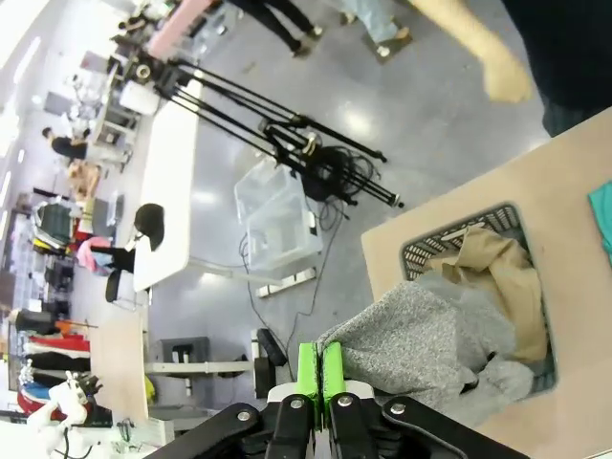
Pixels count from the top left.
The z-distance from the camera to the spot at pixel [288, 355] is 2.05 metres.
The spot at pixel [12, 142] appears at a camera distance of 4.60 metres.
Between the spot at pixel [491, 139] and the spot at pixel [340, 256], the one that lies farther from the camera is the spot at pixel [340, 256].
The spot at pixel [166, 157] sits 1.81 metres from the camera.
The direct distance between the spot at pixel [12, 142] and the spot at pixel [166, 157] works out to 5.51 metres.
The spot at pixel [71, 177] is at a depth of 5.90 metres.
